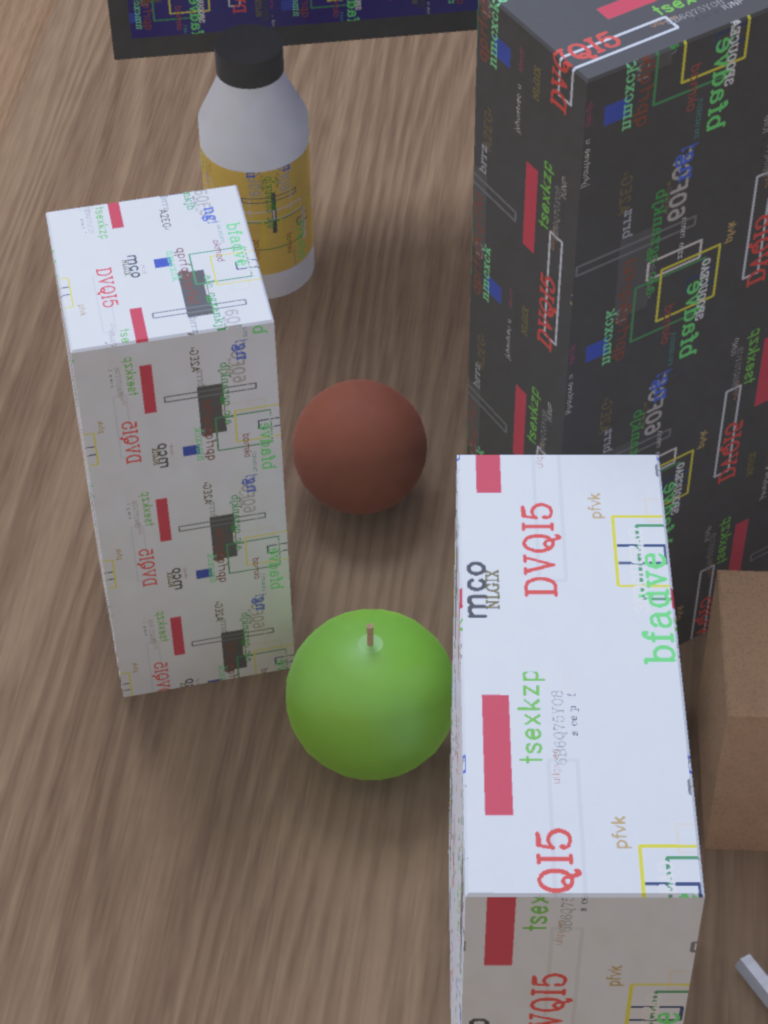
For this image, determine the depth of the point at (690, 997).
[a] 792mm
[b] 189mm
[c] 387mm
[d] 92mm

a

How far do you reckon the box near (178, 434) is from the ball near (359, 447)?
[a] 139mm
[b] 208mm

a

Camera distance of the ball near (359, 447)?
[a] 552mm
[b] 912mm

b

